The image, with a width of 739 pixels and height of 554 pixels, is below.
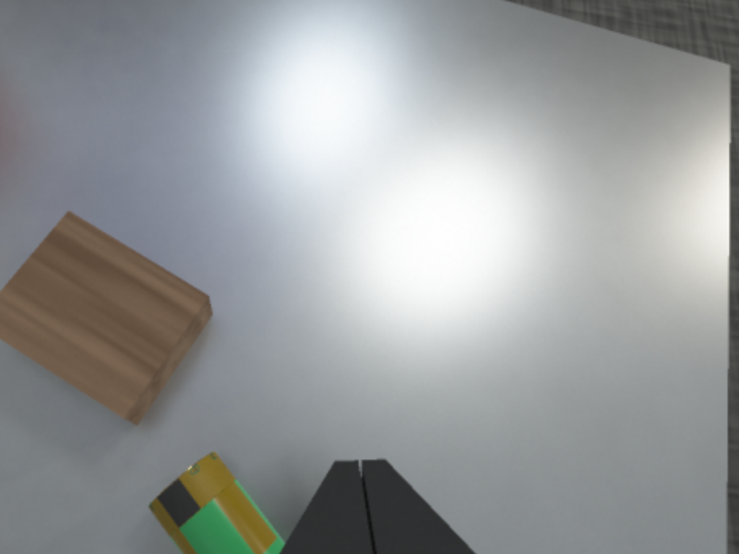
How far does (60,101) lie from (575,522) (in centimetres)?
25.8

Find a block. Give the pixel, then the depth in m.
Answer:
[99,315], 0.193 m

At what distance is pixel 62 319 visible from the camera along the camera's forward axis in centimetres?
19.0

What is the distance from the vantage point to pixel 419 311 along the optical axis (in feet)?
0.792

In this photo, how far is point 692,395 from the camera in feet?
0.826

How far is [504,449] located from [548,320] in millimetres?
54

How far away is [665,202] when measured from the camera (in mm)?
279

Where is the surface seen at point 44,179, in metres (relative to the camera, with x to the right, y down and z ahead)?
(-0.129, -0.039, 0.229)

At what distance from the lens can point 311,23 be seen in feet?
0.906

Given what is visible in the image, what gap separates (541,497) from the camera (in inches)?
8.96

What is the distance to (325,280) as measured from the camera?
238mm

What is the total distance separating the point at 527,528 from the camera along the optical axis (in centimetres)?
22.3

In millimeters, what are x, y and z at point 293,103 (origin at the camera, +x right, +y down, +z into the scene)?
(-34, -76, 261)

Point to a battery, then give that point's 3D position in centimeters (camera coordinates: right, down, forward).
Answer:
[218, 533], at (-4.5, 7.6, 17.9)

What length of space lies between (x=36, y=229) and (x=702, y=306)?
270 millimetres
